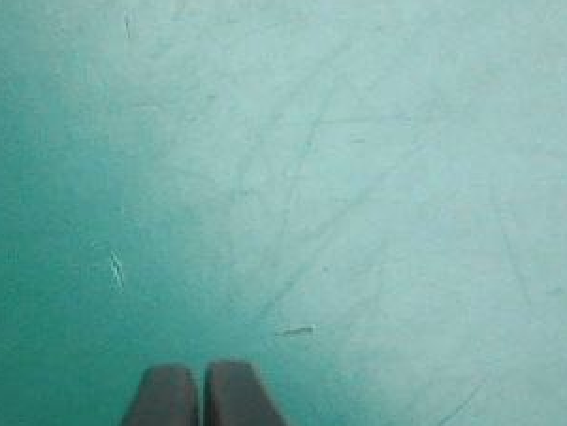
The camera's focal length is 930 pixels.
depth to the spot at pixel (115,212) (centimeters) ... 25
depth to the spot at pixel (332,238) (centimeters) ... 25
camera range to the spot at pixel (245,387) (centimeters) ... 11
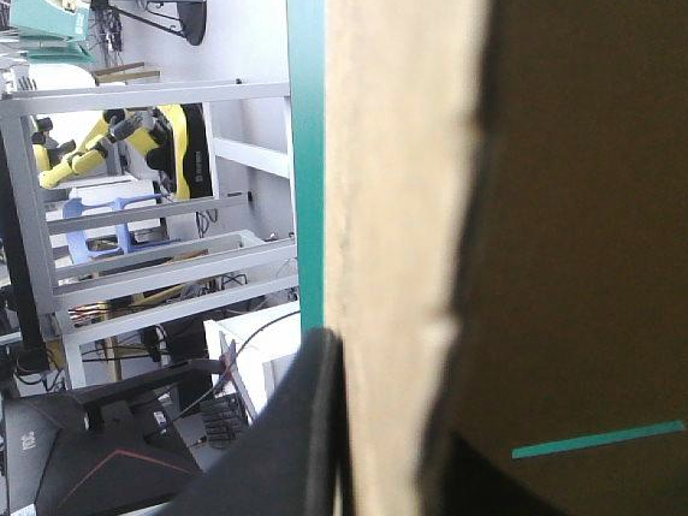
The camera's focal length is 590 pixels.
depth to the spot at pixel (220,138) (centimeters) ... 320
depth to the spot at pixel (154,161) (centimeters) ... 359
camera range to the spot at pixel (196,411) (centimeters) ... 188
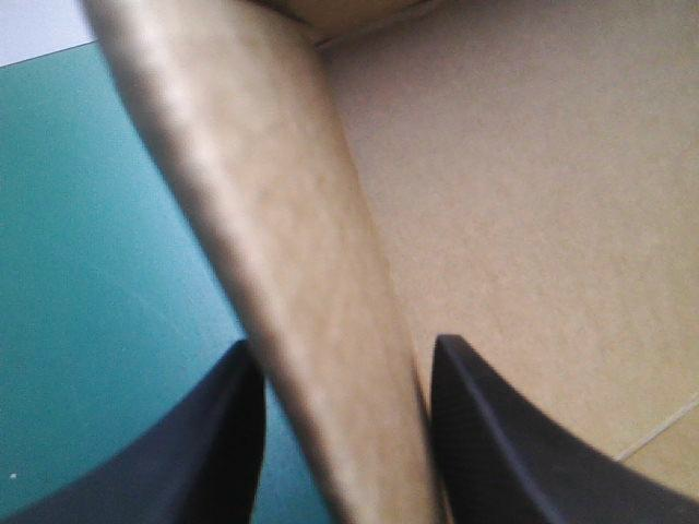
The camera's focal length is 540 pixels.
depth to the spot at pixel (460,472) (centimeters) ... 10
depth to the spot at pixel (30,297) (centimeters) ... 41
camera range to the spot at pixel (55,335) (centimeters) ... 40
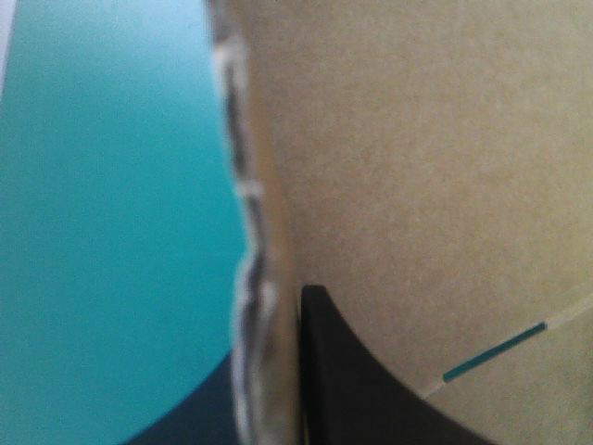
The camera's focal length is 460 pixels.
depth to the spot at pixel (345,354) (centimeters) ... 8
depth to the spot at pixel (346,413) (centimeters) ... 6
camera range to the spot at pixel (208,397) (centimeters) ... 7
